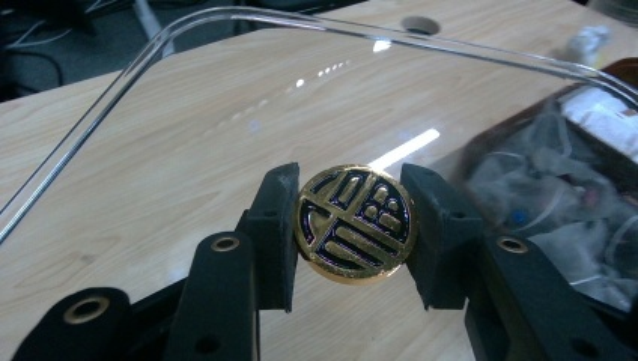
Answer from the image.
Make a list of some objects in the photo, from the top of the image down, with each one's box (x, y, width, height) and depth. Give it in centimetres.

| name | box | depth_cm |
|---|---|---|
| clear plastic container | [0, 8, 638, 351] | 27.7 |
| brown basket | [451, 57, 187, 143] | 21.6 |
| clear plastic bag | [465, 99, 173, 212] | 19.1 |

